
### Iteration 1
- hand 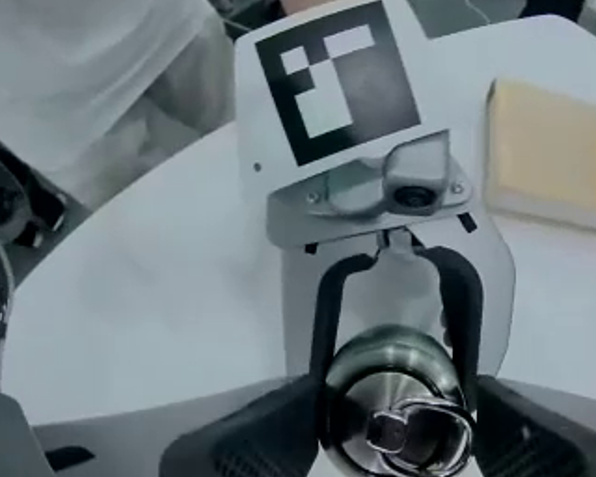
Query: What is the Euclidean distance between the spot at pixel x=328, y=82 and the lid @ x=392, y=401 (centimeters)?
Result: 10.9 centimetres
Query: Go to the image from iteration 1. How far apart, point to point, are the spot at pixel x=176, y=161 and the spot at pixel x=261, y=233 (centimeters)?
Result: 16.5 centimetres
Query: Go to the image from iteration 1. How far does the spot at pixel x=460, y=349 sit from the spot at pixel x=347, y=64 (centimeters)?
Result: 14.0 centimetres

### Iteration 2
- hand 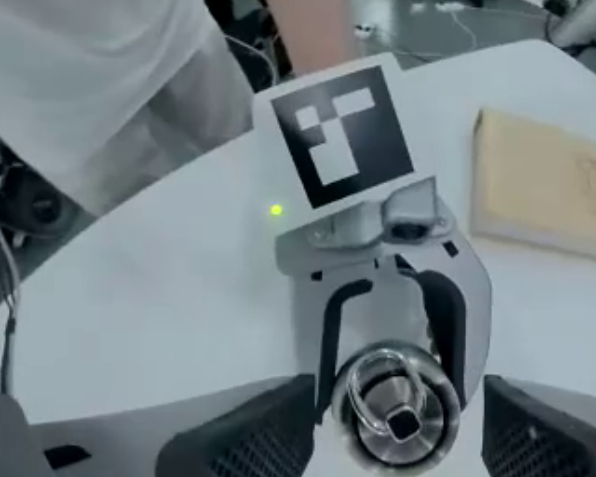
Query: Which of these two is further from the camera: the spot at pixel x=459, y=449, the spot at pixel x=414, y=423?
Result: the spot at pixel x=459, y=449

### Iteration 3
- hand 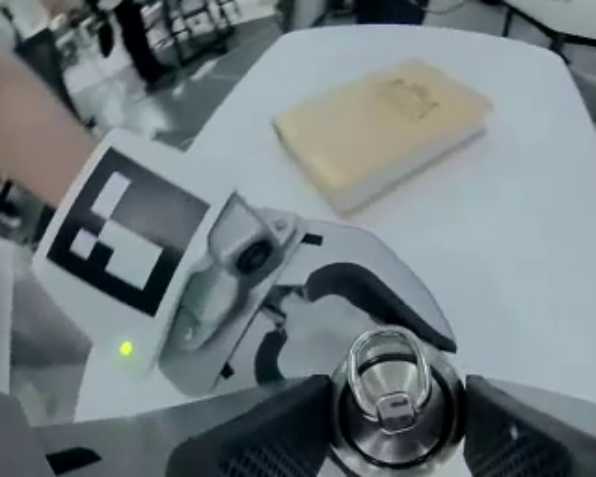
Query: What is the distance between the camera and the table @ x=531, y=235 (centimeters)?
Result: 20.6 centimetres
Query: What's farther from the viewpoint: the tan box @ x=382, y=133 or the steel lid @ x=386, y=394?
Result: the tan box
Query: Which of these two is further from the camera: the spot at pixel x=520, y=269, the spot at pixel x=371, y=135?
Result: the spot at pixel x=371, y=135

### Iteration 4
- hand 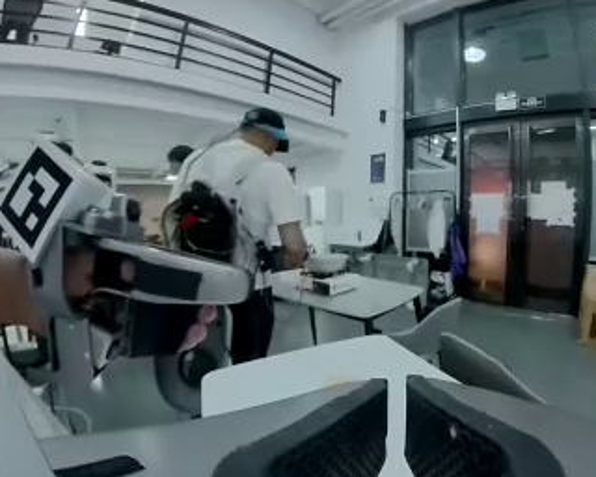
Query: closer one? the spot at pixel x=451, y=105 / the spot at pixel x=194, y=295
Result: the spot at pixel x=194, y=295
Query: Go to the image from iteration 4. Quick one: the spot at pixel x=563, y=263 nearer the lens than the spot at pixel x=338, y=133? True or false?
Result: true
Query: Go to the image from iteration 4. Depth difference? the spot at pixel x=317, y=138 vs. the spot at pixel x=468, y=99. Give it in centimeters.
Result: 112.8 centimetres
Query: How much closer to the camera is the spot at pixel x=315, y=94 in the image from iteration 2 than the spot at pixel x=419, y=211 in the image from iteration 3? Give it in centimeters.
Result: 15.8 centimetres
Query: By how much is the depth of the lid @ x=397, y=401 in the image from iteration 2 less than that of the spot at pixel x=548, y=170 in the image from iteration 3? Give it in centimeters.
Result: 13.0 centimetres
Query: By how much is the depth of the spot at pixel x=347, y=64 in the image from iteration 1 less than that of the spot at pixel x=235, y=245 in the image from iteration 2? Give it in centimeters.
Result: 21.4 centimetres
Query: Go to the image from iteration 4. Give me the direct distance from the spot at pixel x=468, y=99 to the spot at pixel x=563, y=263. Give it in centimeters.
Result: 245.2 centimetres
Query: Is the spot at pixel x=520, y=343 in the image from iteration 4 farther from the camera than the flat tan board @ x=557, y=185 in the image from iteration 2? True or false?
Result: true
